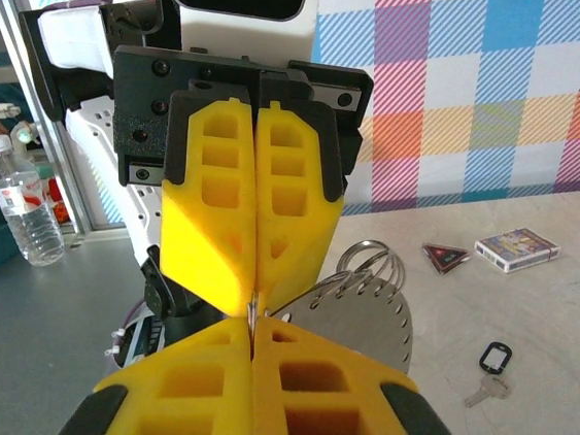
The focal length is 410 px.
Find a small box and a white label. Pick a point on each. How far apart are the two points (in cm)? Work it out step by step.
Small box: at (514, 249), depth ≈ 56.4 cm
White label: at (18, 200), depth ≈ 63.6 cm
Difference across the image ≈ 74.1 cm
Depth difference = 63.6 − 56.4 = 7.2 cm
Total distance = √(difference across the image² + depth difference²) = √(74.1² + 7.2²) = 74.4 cm
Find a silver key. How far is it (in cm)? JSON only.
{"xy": [493, 388], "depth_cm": 40.9}
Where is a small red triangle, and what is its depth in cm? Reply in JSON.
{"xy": [446, 257], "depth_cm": 58.7}
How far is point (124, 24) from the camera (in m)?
0.275
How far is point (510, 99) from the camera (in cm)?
69.3
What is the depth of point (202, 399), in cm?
6.0
